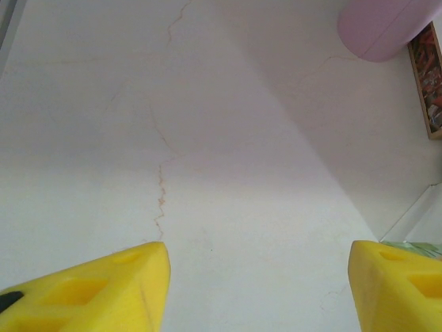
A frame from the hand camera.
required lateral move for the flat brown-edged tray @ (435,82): Right
